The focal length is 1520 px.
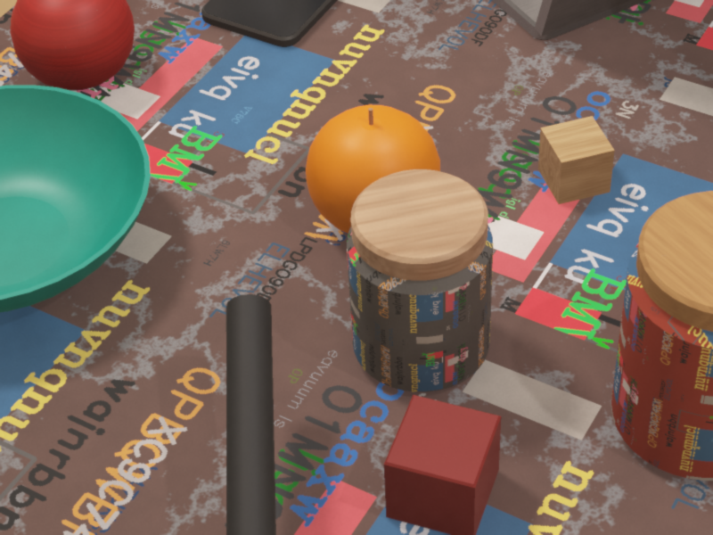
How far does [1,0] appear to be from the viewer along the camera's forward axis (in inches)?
84.92

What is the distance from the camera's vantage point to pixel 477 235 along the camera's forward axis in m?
0.72

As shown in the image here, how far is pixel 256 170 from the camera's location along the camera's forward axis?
2.964 ft

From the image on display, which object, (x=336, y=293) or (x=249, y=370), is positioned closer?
(x=249, y=370)

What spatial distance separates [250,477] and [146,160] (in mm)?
240

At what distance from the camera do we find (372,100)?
0.94m

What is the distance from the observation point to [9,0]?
2.16 m

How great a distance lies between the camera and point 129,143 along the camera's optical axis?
86.5 centimetres

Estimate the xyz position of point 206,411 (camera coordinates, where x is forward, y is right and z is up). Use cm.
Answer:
(77.5, -7.7, -7.3)

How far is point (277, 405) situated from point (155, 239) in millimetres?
145

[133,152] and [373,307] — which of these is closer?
[373,307]

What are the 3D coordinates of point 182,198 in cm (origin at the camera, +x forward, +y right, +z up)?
(88.9, -10.2, 4.0)

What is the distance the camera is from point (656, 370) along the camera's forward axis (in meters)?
0.69

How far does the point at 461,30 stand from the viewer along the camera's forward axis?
99.2cm

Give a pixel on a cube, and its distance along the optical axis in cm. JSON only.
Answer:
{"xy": [442, 466], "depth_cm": 69.0}

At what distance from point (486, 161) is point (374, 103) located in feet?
0.29

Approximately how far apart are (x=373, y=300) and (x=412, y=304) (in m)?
0.02

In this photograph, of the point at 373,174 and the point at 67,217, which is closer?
the point at 373,174
